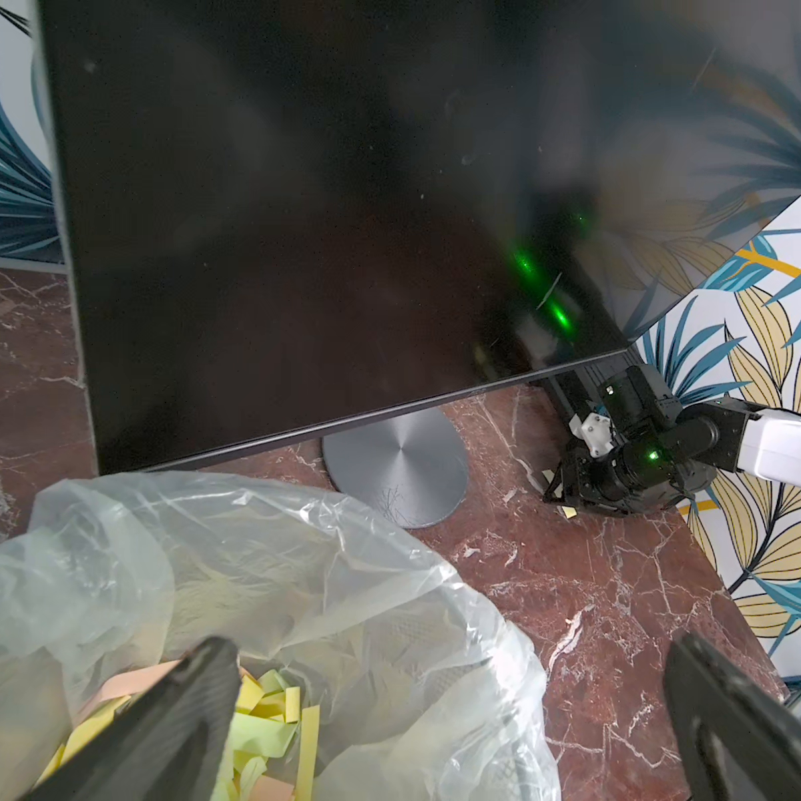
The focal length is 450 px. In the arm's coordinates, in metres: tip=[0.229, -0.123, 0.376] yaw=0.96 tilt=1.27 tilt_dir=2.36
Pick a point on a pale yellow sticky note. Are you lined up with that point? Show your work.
Pale yellow sticky note: at (307, 763)
Where the gripper would land if lowered straight down: (213, 798)
Error right in the picture: about 0.042 m
Error up in the picture: about 0.012 m
Picture right, in the arm's axes = (cos(yaw), sin(yaw)) = (cos(0.96), sin(0.96)) = (0.574, 0.819)
Picture up, in the arm's axes = (-sin(yaw), cos(yaw)) = (-0.819, 0.574)
Move = error right * picture right + error up * picture up = 0.042 * (0.574, 0.819) + 0.012 * (-0.819, 0.574) = (0.014, 0.041) m
Goal = tip + move = (0.229, -0.123) + (0.014, 0.041) = (0.243, -0.082) m
Distance to move = sqrt(0.014^2 + 0.041^2) = 0.043 m
Lined up (within 0.02 m)? 0.043 >= 0.02, so no
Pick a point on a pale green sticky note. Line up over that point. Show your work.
Pale green sticky note: at (258, 735)
Where the gripper would land if lowered straight down: (213, 798)
Error right in the picture: about 0.012 m
Error up in the picture: about 0.027 m
Picture right, in the arm's axes = (cos(yaw), sin(yaw)) = (cos(0.96), sin(0.96)) = (0.574, 0.819)
Picture up, in the arm's axes = (-sin(yaw), cos(yaw)) = (-0.819, 0.574)
Move = error right * picture right + error up * picture up = 0.012 * (0.574, 0.819) + 0.027 * (-0.819, 0.574) = (-0.015, 0.025) m
Goal = tip + move = (0.229, -0.123) + (-0.015, 0.025) = (0.214, -0.098) m
Distance to move = sqrt((-0.015)^2 + 0.025^2) = 0.029 m
Already lined up (within 0.02 m)? 0.029 >= 0.02, so no
